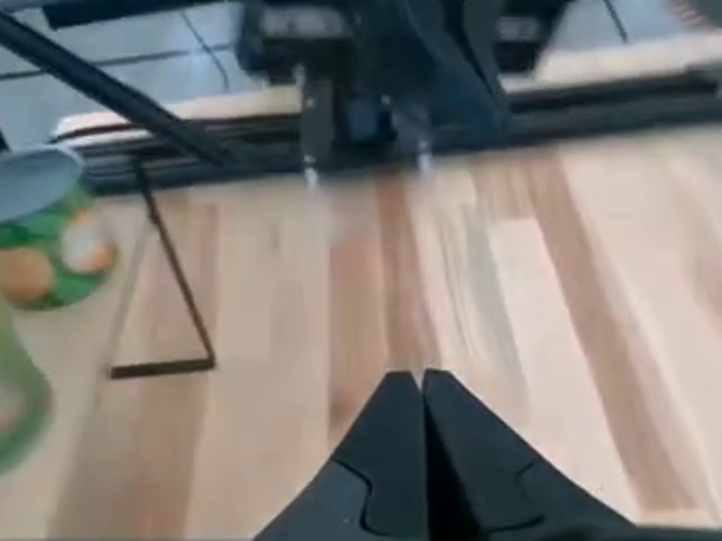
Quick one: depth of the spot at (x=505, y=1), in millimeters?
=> Roughly 380 mm.
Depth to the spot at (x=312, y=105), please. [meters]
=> Roughly 0.732 m.
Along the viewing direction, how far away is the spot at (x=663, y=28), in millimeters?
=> Roughly 2809 mm.
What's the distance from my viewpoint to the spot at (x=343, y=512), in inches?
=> Roughly 2.5 in.
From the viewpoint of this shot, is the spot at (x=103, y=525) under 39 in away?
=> Yes.
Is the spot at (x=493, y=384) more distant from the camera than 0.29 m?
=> Yes.
